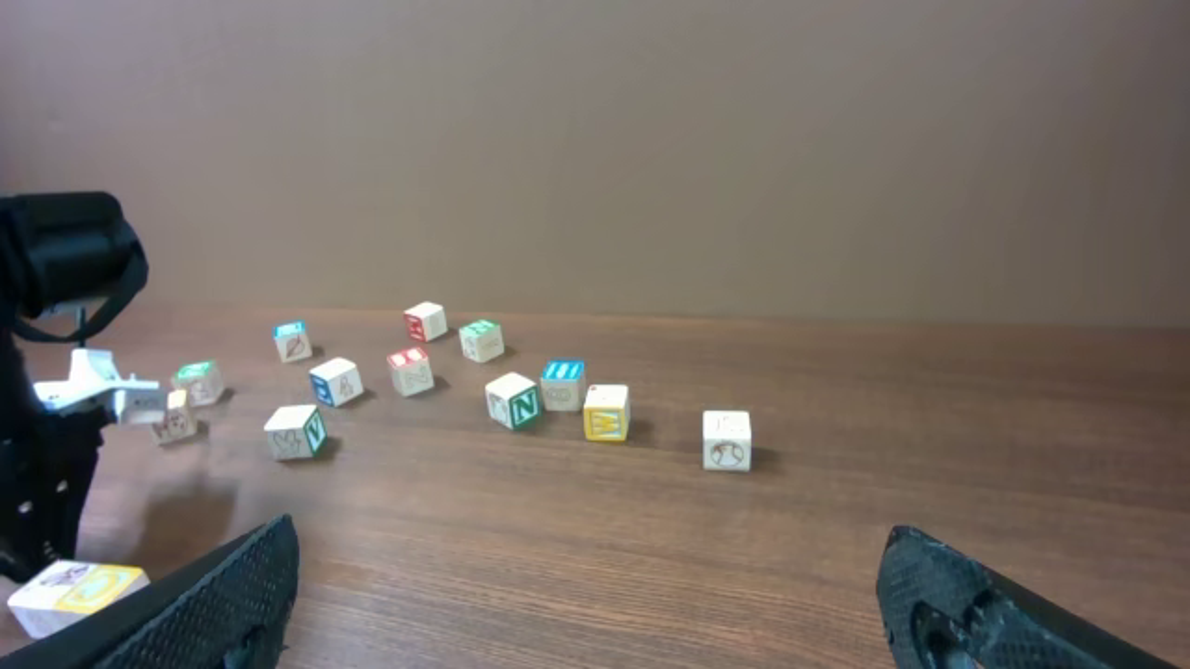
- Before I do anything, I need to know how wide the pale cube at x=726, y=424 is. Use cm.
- 3.0 cm
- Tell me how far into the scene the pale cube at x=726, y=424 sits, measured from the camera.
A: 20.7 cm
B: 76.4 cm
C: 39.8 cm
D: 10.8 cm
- C
